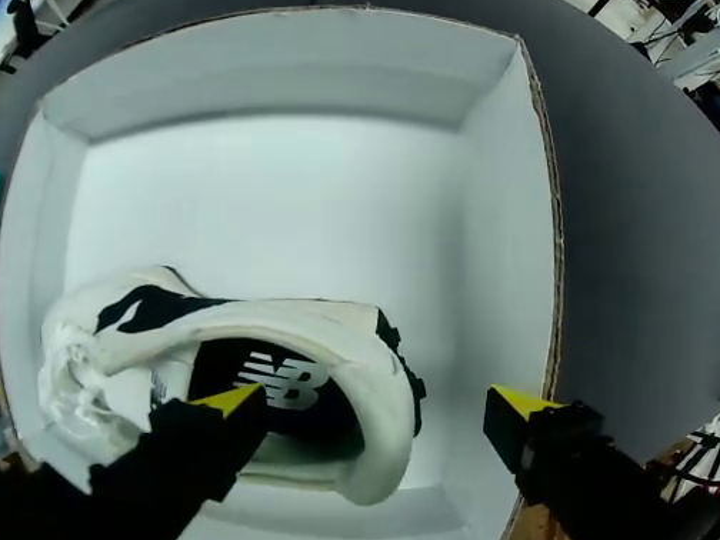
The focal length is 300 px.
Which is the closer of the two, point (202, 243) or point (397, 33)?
Should be point (397, 33).
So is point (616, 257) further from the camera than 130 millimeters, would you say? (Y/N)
Y
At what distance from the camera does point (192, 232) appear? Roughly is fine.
201 millimeters or so.
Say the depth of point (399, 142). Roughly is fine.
Close to 211 millimeters.
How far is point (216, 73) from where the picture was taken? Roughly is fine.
Somewhere near 157 millimeters.
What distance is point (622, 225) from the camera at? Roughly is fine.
216 millimeters, roughly.
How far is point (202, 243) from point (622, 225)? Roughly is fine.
Around 382 millimeters.
